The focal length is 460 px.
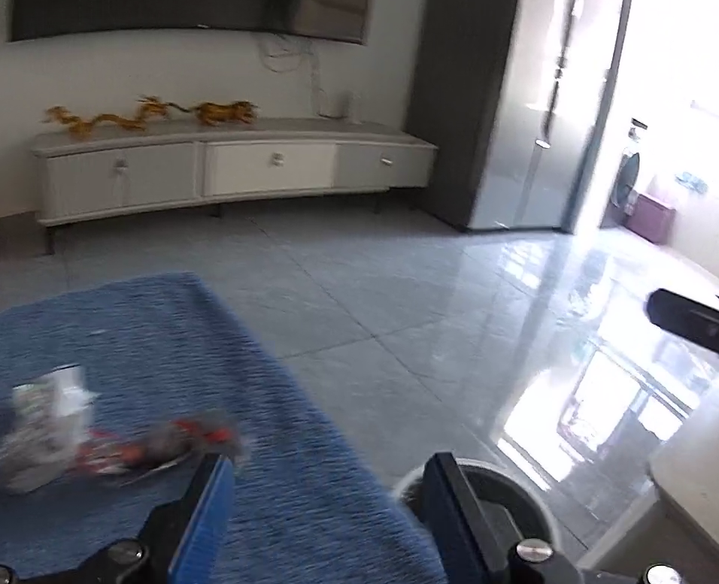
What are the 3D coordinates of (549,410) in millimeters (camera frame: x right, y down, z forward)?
(525, 310, 1162)

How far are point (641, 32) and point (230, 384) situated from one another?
3.139 meters

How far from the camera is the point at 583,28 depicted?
192.1 centimetres

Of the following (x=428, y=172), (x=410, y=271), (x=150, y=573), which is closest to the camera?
(x=150, y=573)

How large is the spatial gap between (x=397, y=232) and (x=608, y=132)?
5.158 feet

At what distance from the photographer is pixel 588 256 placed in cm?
241.3

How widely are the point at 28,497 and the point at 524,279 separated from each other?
192.1 centimetres

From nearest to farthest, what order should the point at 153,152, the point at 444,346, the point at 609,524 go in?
1. the point at 609,524
2. the point at 444,346
3. the point at 153,152

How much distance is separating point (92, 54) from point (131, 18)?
0.659 feet

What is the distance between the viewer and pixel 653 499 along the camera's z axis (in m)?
0.445

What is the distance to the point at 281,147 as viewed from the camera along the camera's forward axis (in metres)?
1.794

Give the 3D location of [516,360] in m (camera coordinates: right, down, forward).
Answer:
(0.480, 0.200, 1.343)

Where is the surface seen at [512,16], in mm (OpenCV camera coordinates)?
(689, -1239, 1712)

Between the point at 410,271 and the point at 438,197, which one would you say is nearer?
the point at 410,271

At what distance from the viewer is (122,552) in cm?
6.5

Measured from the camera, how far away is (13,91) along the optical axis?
1.266 meters

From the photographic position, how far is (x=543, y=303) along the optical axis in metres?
1.745

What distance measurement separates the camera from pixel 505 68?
1.825 metres

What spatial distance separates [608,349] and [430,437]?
94.6 centimetres

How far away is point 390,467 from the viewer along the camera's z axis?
2.965 ft

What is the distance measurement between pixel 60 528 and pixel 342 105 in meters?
2.230

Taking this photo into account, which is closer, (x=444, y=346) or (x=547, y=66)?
(x=444, y=346)

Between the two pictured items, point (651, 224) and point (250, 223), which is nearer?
point (250, 223)
